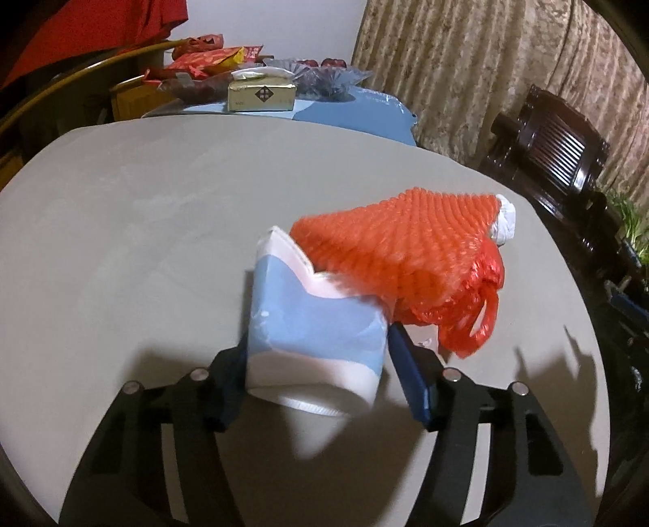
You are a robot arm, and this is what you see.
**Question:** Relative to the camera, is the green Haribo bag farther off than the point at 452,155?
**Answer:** can't see any green Haribo bag

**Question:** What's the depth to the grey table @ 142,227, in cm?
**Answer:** 16.0

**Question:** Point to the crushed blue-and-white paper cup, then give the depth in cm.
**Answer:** 312,324, 9.6 centimeters

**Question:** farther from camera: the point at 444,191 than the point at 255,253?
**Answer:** yes

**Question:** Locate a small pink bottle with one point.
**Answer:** no small pink bottle in view

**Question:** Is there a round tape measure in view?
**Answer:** no

